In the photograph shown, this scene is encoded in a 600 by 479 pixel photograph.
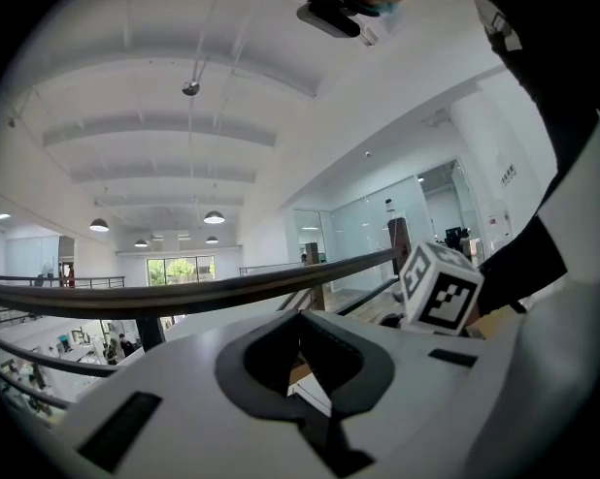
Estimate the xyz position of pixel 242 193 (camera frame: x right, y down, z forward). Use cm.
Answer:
(-192.9, -154.8, 459.0)

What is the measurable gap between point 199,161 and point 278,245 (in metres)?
2.881

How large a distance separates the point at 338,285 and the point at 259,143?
4.051 m

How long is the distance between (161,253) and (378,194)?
7379mm

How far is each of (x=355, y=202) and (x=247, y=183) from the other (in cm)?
313.1

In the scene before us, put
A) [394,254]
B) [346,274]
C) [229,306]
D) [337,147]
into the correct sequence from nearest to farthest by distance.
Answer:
[229,306] → [346,274] → [394,254] → [337,147]

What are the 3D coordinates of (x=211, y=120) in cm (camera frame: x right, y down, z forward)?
(-163.0, -220.0, 200.4)

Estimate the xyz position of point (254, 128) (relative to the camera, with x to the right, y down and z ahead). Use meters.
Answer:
(-0.907, -2.256, 2.478)

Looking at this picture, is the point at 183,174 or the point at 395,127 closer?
the point at 395,127

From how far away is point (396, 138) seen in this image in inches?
96.52

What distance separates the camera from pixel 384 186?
2.932 m

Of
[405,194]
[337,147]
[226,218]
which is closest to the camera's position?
[337,147]

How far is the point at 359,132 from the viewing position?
4.367 feet

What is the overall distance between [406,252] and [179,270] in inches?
286.51

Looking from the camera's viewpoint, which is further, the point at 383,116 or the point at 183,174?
the point at 183,174

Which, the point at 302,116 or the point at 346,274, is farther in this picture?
the point at 302,116

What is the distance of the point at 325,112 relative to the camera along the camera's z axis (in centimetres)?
168.6

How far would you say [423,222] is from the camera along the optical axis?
7.855ft

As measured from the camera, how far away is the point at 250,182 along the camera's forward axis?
155.83 inches

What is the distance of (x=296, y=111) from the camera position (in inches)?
86.32

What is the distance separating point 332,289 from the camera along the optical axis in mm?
3916

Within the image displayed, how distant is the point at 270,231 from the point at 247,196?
1769mm

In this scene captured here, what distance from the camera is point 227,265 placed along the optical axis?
5.724m
